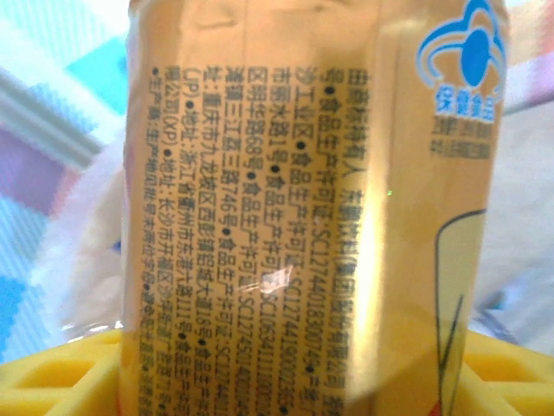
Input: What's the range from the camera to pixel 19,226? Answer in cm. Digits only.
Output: 39.6
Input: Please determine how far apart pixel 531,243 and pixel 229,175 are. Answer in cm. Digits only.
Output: 47.6
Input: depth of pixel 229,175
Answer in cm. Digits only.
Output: 5.4
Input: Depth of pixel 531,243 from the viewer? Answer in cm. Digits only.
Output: 40.4
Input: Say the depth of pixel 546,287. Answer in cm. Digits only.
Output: 35.5
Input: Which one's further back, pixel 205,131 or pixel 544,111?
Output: pixel 544,111
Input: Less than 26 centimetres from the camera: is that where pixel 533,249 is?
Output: no
